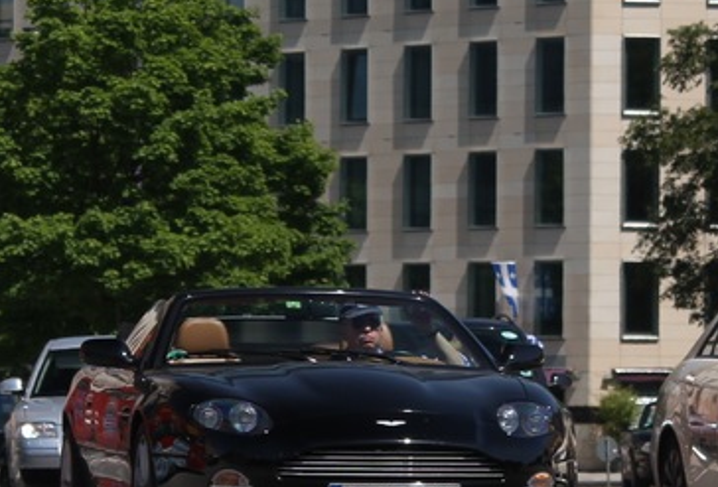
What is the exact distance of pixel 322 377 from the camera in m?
15.4

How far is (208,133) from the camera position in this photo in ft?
212

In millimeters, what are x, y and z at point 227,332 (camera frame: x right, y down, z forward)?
(-634, 429, 16385)

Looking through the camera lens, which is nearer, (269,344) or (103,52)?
(269,344)

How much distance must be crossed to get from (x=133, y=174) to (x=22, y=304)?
11.5ft

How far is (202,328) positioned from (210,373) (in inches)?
29.0

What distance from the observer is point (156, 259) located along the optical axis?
63.5 meters

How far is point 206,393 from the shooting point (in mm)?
15305

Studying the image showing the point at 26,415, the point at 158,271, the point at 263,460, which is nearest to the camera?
the point at 263,460

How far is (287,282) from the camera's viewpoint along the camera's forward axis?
6928 cm

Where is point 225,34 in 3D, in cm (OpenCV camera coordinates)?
(-269, -422, 6850)

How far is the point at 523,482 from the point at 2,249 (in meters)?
47.7

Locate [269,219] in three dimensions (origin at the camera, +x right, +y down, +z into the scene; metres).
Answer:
(-1.78, -0.47, 67.43)

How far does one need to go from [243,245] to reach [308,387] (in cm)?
4955

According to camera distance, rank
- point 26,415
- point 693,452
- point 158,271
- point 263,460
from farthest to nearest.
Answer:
point 158,271 > point 26,415 > point 693,452 > point 263,460

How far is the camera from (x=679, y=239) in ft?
253

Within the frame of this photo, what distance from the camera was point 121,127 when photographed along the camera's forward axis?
63.7m

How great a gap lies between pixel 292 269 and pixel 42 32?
9284mm

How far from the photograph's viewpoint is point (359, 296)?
16626 mm

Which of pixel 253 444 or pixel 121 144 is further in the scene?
pixel 121 144

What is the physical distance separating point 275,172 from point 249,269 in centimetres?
506

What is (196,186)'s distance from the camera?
64465 millimetres

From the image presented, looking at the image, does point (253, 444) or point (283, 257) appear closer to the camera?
point (253, 444)
